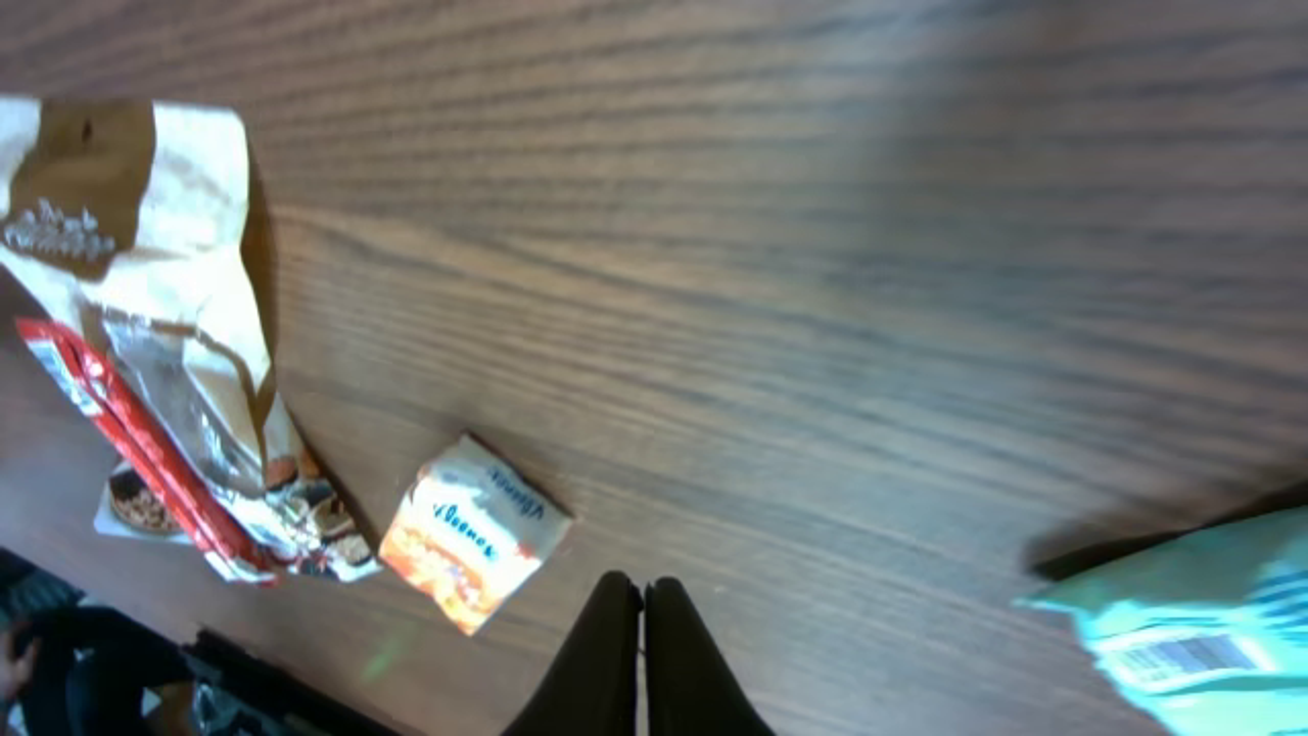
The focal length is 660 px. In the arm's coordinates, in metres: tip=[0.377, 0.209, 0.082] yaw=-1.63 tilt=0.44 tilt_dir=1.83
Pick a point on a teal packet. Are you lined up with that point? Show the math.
Teal packet: pixel (1188, 612)
Spot straight below the gripper: (797, 332)
Offset right in the image ≈ 0.090 m
Offset up in the image ≈ -0.033 m
Image right, in the arm's axes = (cos(yaw), sin(yaw)) = (cos(-1.63), sin(-1.63)) = (-0.059, -0.998)
Image up, in the arm's axes = (-sin(yaw), cos(yaw)) = (0.998, -0.059)
Move = offset right × image right + offset up × image up = 0.090 × (-0.059, -0.998) + (-0.033) × (0.998, -0.059) = (-0.038, -0.088) m
New position = tip + move = (0.377, 0.209) + (-0.038, -0.088) = (0.339, 0.121) m
Distance to move = √((-0.038)² + (-0.088)²) = 0.096 m
Lined up (within 0.02 m)? 0.096 ≥ 0.02, so no
